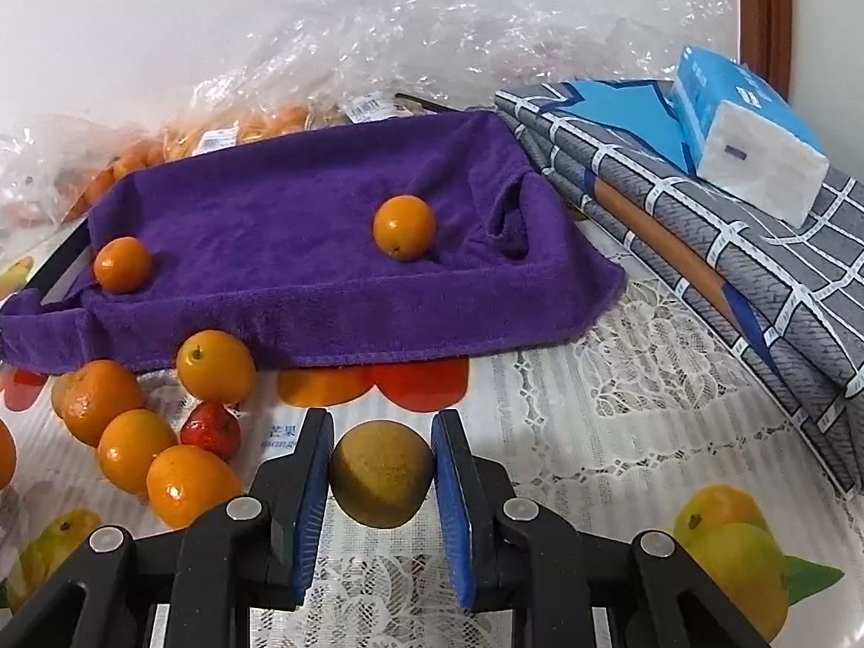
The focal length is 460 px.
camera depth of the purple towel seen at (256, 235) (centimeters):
29
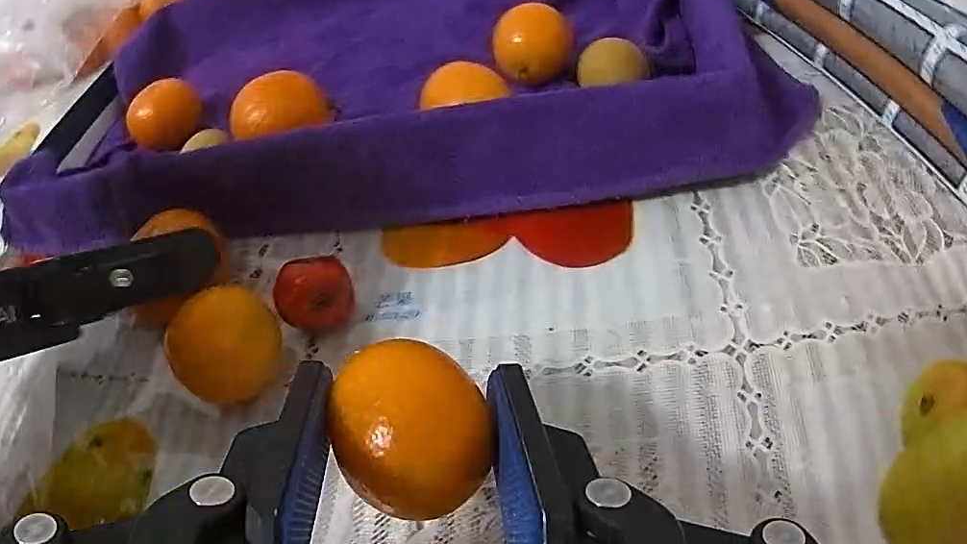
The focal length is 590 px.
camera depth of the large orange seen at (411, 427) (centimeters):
10
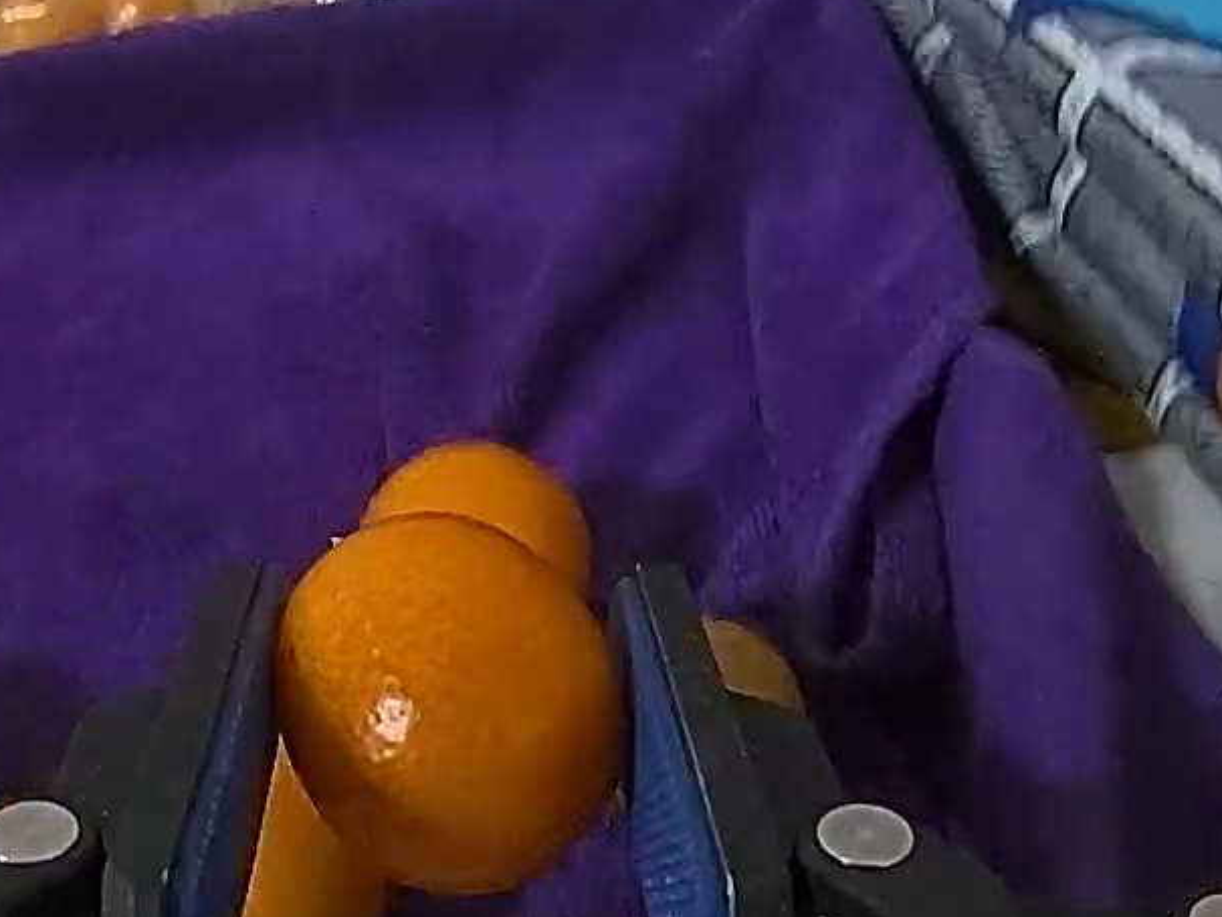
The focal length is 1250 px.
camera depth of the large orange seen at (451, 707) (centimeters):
10
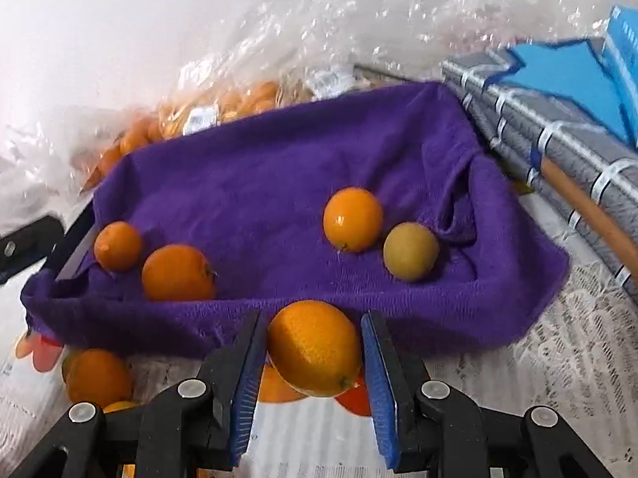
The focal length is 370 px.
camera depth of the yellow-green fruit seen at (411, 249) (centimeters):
16
